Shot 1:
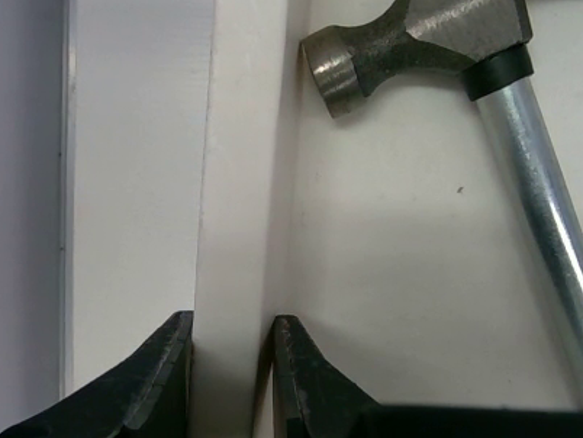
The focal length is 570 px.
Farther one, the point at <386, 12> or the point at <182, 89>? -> point at <182, 89>
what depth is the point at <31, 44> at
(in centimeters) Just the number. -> 39.8
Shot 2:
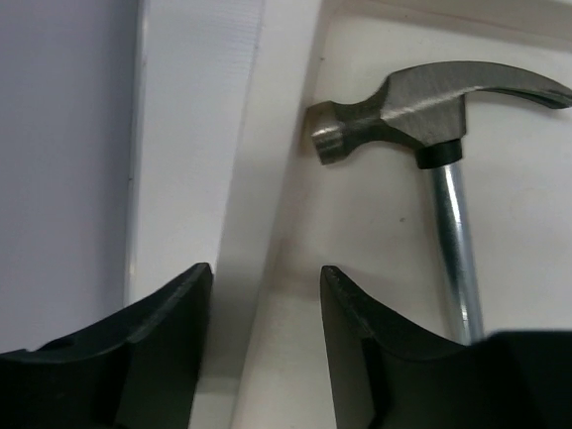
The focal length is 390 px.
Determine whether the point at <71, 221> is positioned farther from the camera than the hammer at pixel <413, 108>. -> Yes.
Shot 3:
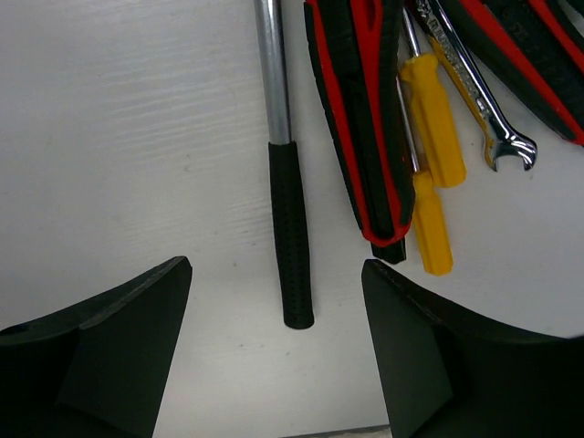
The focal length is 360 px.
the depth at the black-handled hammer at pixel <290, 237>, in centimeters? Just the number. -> 20.1
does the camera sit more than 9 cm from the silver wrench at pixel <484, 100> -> Yes.
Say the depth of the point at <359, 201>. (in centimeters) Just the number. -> 18.2
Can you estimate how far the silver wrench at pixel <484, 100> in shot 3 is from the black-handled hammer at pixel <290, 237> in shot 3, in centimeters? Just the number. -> 11.8
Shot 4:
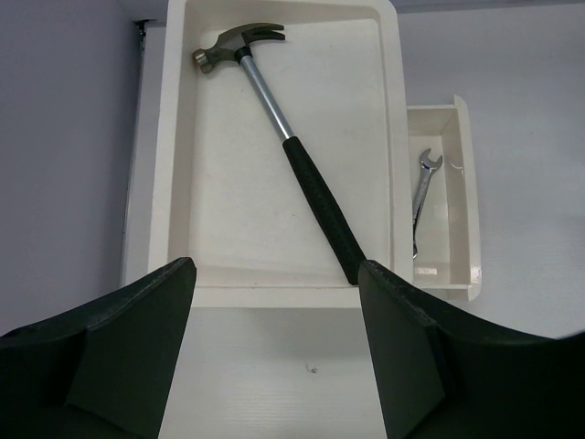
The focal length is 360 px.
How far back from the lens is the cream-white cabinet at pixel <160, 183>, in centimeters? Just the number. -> 26.6
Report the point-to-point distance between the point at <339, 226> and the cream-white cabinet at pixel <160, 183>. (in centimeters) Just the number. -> 13.8
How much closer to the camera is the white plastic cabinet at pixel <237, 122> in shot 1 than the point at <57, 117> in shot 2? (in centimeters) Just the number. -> 21.5
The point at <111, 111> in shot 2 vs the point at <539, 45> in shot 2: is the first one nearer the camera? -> No.
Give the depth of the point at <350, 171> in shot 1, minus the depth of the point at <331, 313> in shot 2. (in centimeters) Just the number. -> 2.5
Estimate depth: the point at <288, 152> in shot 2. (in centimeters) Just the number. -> 10.6
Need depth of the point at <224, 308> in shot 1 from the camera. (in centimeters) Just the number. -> 11.2
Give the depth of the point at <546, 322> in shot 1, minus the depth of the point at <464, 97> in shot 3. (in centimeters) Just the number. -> -3.0
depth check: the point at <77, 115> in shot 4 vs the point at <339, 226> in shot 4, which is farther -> point at <77, 115> in shot 4
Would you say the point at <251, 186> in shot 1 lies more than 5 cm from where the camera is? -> Yes.
